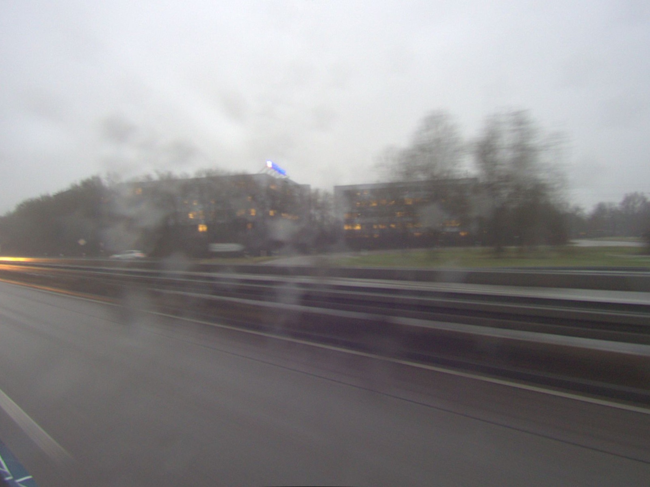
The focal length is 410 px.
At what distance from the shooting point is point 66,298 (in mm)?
13320

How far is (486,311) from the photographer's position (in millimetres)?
5538

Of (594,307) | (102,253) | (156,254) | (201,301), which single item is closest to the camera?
(594,307)

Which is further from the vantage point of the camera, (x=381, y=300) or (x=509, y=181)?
(x=509, y=181)

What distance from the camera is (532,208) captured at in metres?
37.4

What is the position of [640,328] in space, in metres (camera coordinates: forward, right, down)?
(4.43, 3.36, 0.88)

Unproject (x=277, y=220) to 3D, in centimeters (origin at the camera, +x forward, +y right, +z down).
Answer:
(7268, -861, -409)

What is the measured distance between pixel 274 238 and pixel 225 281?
57582 mm

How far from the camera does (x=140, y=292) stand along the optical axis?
13.8 meters

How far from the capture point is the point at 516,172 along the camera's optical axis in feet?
113

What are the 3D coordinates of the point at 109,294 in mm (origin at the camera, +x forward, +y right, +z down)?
(13839, -7486, 1740)

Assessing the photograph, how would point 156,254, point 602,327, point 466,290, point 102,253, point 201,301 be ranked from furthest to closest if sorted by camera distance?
point 156,254 > point 102,253 > point 201,301 > point 466,290 > point 602,327

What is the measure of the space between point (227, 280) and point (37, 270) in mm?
13717

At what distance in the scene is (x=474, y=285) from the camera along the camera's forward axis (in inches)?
236

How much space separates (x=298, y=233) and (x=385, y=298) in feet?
211

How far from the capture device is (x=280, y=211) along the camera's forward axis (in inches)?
2850

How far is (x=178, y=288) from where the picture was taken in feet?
34.2

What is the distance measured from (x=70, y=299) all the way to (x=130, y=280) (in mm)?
2551

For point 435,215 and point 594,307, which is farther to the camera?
point 435,215

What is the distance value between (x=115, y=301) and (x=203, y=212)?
211 feet

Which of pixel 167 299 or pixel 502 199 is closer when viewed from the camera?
pixel 167 299

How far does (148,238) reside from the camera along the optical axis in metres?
65.4

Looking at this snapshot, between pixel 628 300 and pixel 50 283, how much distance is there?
21127mm
